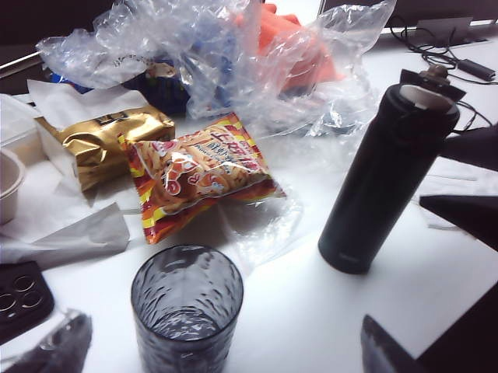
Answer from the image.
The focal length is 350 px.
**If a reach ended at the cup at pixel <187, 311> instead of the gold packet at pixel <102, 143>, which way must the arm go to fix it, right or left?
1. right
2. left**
2

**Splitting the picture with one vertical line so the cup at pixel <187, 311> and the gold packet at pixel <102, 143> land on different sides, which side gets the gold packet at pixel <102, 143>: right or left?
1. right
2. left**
2

